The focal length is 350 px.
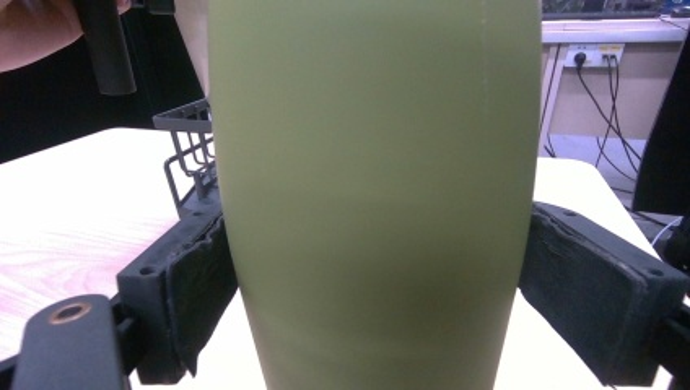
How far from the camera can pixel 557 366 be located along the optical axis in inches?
7.69

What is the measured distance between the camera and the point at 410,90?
47 mm

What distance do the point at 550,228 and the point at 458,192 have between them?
0.043 metres

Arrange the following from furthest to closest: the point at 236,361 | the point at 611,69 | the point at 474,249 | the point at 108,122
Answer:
1. the point at 108,122
2. the point at 611,69
3. the point at 236,361
4. the point at 474,249

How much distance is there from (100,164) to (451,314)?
57.5 centimetres

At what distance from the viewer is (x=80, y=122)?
133.1 centimetres

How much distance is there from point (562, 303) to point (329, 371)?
0.178ft

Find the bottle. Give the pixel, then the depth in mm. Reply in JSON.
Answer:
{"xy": [375, 163], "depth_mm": 50}

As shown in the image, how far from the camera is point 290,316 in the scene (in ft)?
0.218

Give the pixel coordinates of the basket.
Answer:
[187, 153]

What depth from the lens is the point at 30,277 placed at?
0.284m

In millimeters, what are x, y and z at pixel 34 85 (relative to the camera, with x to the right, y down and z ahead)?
(-1033, -373, 1173)

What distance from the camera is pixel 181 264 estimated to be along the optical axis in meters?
0.066

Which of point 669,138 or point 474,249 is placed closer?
point 474,249

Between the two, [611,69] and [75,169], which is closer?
[75,169]

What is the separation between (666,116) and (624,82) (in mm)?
268

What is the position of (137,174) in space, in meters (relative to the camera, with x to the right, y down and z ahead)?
(-0.272, -0.029, 0.464)

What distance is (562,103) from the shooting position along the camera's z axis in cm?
137.8

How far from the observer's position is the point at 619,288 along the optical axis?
0.066 meters
